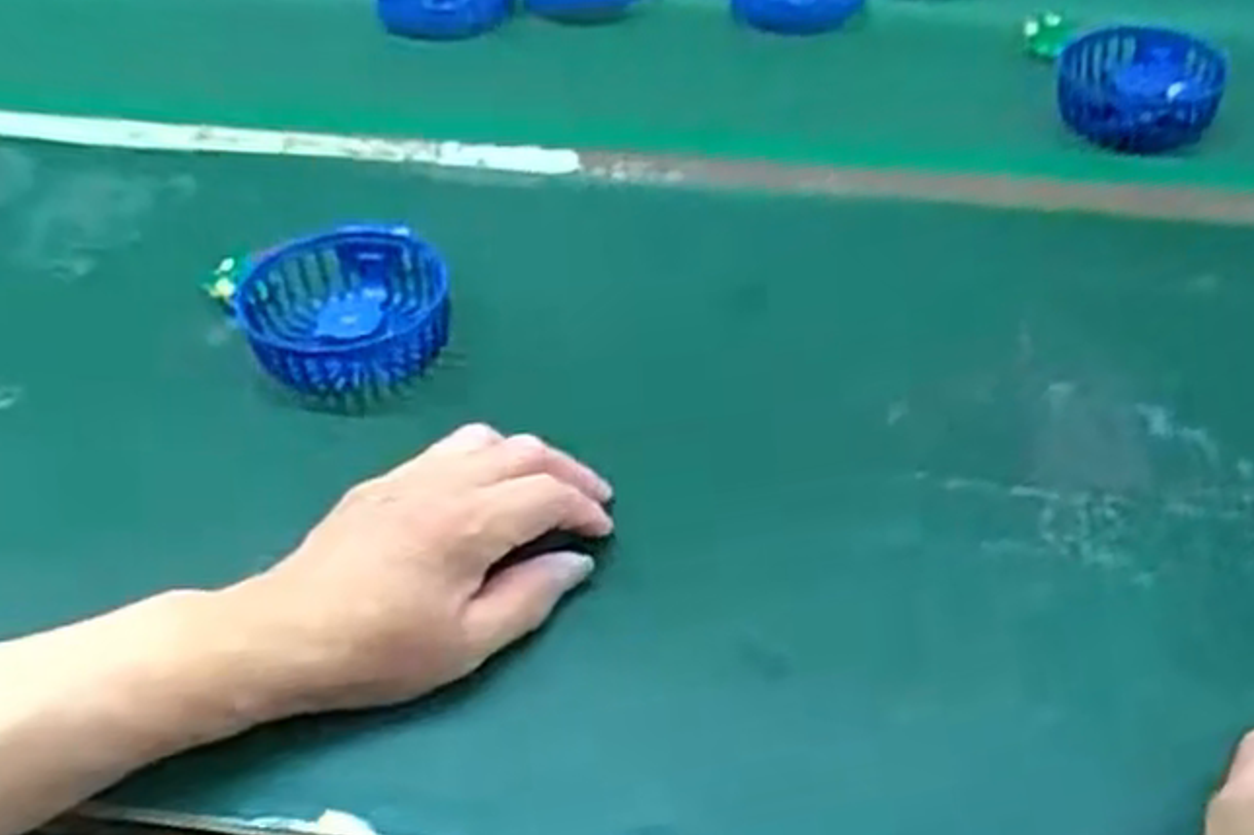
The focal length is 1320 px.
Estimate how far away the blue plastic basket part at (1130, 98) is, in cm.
73.6
